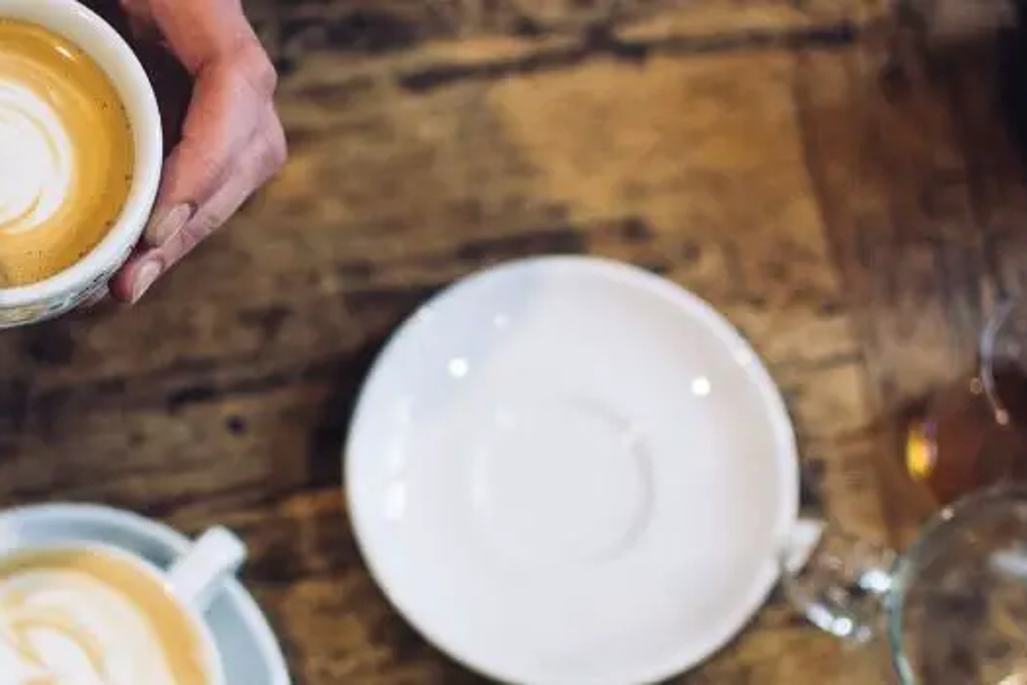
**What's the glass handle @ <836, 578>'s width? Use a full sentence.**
Width-wise, the glass handle @ <836, 578> comes in at 0.032 meters.

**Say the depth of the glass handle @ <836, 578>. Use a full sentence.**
The range from the camera to the glass handle @ <836, 578> is 0.721 meters.

